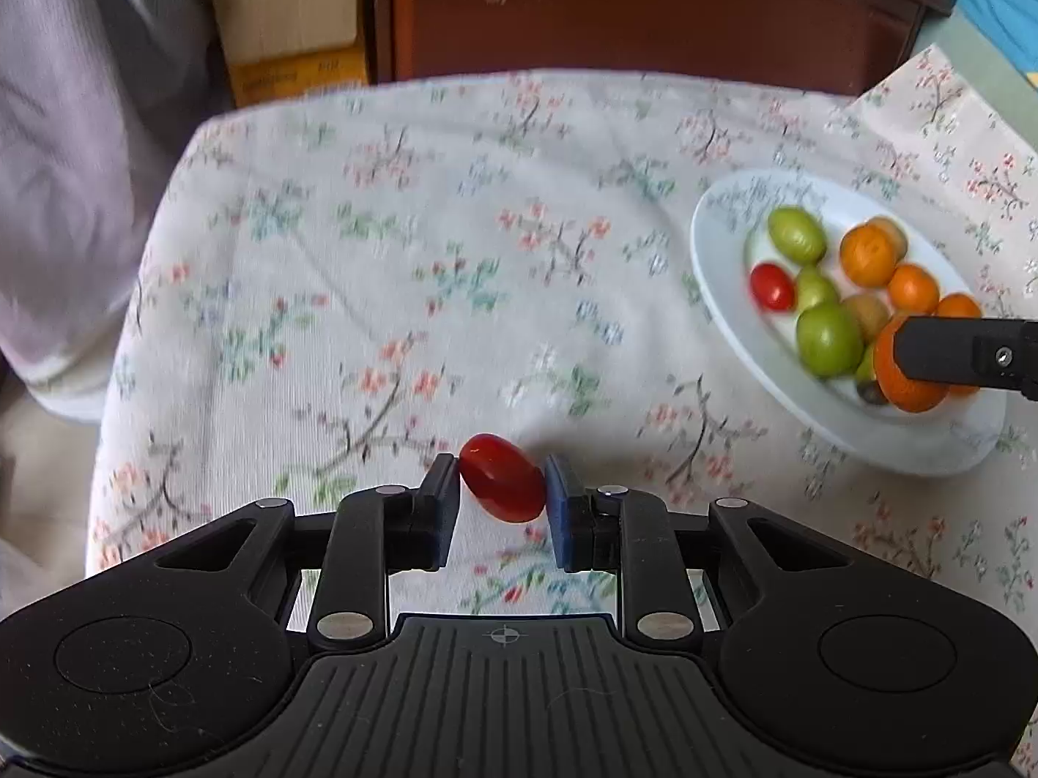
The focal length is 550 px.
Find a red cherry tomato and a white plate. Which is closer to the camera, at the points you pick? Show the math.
Red cherry tomato: at (507, 485), depth ≈ 14.7 cm
White plate: at (943, 442), depth ≈ 18.4 cm
Compare the depths: 14.7 < 18.4
Answer: red cherry tomato
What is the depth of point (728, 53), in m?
0.348
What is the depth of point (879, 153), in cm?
35.6
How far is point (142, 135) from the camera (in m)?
0.353
